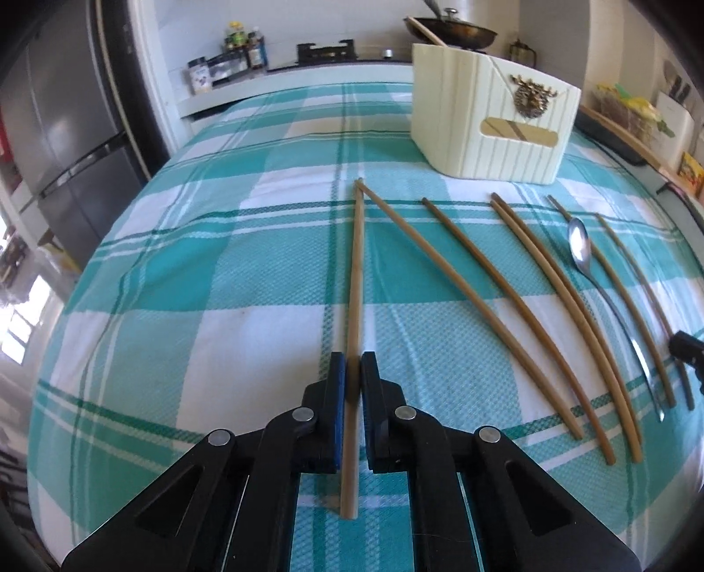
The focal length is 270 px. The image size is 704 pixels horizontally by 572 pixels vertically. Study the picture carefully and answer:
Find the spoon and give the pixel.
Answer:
(578, 246)

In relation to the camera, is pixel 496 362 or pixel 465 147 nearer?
pixel 496 362

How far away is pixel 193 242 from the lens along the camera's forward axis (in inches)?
7.51

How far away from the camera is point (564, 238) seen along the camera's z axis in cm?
17.4

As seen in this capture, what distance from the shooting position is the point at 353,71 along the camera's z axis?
482mm

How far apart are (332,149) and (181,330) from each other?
9.34 inches

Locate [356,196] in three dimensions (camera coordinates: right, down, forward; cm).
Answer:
(0.6, -7.6, 20.9)

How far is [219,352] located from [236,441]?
0.268 feet

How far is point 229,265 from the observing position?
0.172 m

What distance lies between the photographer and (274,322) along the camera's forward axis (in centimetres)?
14.4

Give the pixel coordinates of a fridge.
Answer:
(66,131)

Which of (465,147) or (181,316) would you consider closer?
(181,316)

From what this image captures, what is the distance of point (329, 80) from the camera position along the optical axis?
0.500 meters

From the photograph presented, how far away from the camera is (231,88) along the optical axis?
491 millimetres

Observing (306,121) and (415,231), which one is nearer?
(415,231)

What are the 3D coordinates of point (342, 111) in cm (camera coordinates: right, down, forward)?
(-1.1, -28.9, 37.0)

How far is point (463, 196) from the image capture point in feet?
0.685

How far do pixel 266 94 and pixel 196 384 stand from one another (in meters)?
0.661

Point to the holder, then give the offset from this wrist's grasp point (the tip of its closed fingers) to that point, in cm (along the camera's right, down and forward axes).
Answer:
(484,131), offset (11.7, -17.4, 5.5)

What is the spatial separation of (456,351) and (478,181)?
0.180 meters
